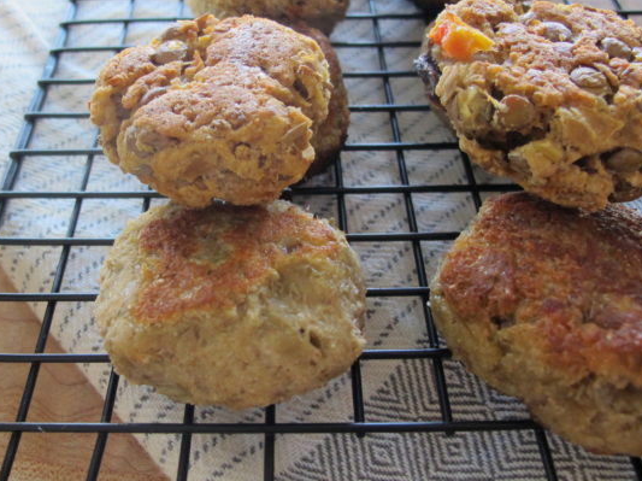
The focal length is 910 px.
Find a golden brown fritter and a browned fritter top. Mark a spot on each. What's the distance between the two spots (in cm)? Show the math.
Golden brown fritter: pixel (230, 303), depth ~ 22.1 cm
Browned fritter top: pixel (211, 71), depth ~ 24.0 cm
Offset across the image ~ 6.0 cm
Depth offset = 24.0 - 22.1 = 1.9 cm
Total distance = sqrt(offset across the image**2 + depth offset**2) = sqrt(6.0**2 + 1.9**2) = 6.3 cm
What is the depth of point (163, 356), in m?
0.223
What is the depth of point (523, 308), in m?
0.223
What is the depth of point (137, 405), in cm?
26.0
